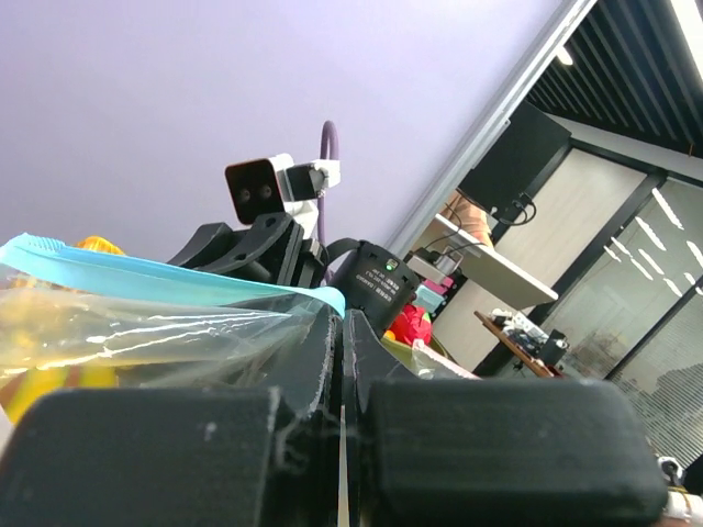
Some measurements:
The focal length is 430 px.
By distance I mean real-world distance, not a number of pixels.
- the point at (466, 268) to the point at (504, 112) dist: 0.39 m
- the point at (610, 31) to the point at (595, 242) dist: 1.78 m
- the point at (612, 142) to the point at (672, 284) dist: 1.43 m
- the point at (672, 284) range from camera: 3.60 m
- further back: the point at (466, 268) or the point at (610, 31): the point at (610, 31)
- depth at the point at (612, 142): 4.05 m
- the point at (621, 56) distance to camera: 3.20 m
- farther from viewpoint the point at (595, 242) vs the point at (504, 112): the point at (595, 242)
